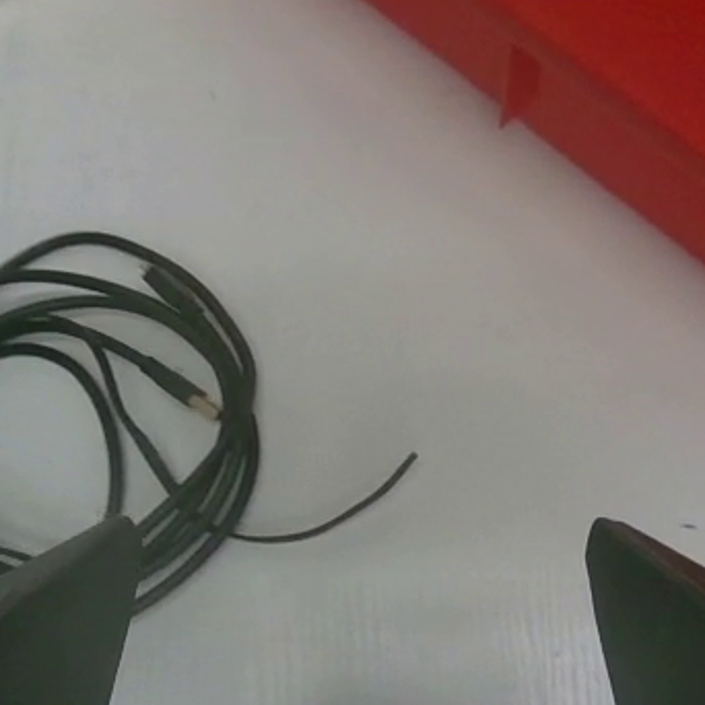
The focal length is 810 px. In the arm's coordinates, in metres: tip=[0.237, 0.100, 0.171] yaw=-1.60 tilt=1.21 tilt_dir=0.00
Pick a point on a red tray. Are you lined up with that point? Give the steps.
Red tray: at (600, 46)
Going straight down, the gripper lands at: (395, 641)
Offset right in the image ≈ 0.078 m
Offset up in the image ≈ 0.194 m
Image right, in the arm's axes = (cos(yaw), sin(yaw)) = (cos(-1.60), sin(-1.60)) = (-0.029, -1.000)
Image up, in the arm's axes = (-sin(yaw), cos(yaw)) = (1.000, -0.029)
Move = offset right · image right + offset up · image up = 0.078 · (-0.029, -1.000) + 0.194 · (1.000, -0.029) = (0.192, -0.084) m
Goal = tip + move = (0.237, 0.100) + (0.192, -0.084) = (0.429, 0.016) m
Length of the move = √(0.192² + (-0.084)²) = 0.210 m
Lined up (within 0.02 m)? 0.210 ≥ 0.02, so no
